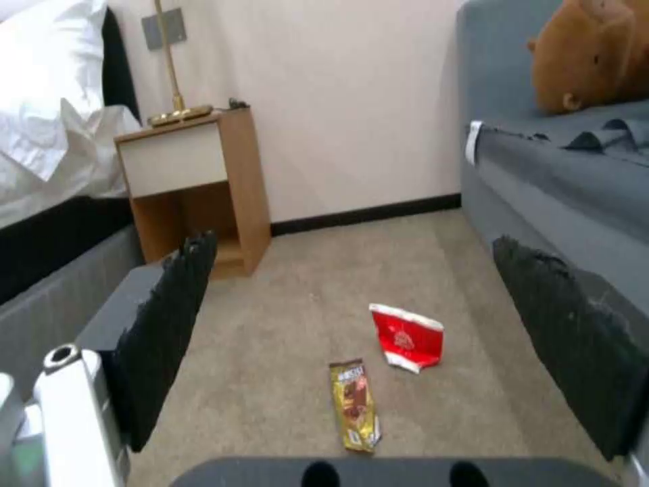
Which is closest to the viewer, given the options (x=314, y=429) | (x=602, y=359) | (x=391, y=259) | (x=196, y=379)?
(x=602, y=359)

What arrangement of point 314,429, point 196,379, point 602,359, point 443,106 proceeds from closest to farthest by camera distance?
1. point 602,359
2. point 314,429
3. point 196,379
4. point 443,106

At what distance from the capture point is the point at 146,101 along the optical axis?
143.1 cm

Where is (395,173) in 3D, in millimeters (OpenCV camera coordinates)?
(298, -226, 1389)

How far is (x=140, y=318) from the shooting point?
3.17 inches

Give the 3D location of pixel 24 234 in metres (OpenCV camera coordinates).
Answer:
(-0.812, -0.021, 0.883)

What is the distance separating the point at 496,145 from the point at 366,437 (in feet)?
2.004

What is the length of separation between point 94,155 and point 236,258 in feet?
1.644

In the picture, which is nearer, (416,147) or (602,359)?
(602,359)

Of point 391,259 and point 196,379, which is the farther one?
point 391,259

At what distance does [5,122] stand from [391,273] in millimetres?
1080

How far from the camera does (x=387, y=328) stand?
733mm

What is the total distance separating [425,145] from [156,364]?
1.381m

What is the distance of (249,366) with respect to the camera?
804 millimetres

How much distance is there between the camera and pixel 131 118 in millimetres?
1388

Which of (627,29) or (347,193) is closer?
(627,29)

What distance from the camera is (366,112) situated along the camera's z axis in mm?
1343

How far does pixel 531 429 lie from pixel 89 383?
0.653 metres

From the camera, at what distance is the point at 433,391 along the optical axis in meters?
0.646

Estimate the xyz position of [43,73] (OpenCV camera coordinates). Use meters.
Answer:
(-0.953, -0.435, 1.106)

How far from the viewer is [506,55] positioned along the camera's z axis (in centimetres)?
108.5

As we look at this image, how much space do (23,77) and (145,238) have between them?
524 mm

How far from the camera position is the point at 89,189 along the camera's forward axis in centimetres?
107.7
